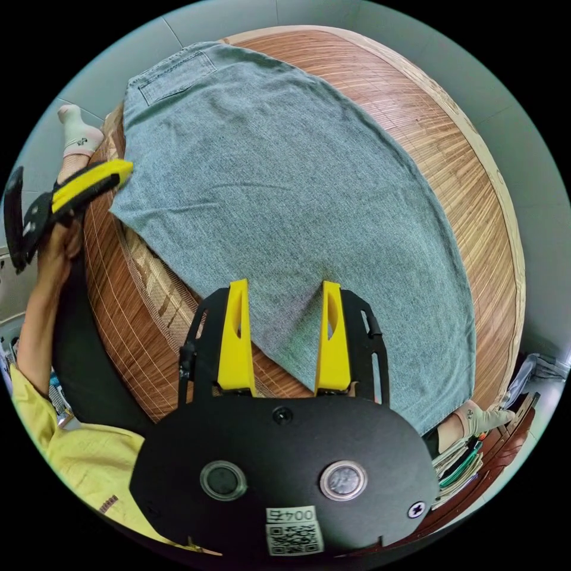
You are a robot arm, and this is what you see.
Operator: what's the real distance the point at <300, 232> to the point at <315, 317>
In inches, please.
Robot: About 4.0 in
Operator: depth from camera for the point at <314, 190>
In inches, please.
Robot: About 7.0 in
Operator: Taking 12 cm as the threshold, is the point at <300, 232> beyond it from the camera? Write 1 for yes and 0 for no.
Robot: 1
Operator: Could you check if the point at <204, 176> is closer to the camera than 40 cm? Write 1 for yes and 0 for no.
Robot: 1
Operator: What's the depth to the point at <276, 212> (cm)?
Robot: About 18.1 cm
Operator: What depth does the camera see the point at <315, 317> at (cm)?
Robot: About 19.8 cm
